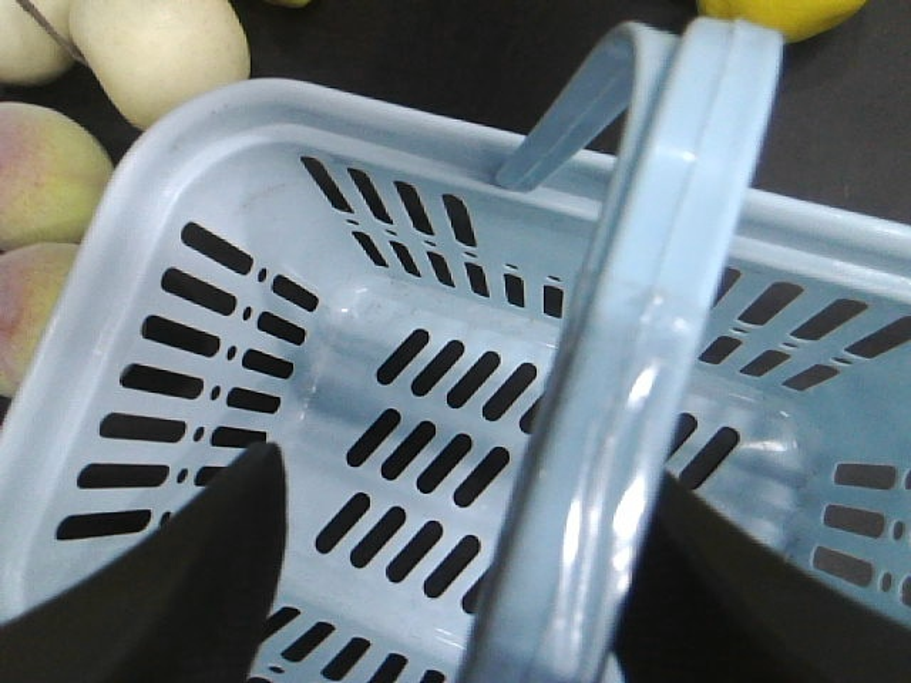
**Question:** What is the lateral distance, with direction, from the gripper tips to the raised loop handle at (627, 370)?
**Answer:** right 2.2 cm

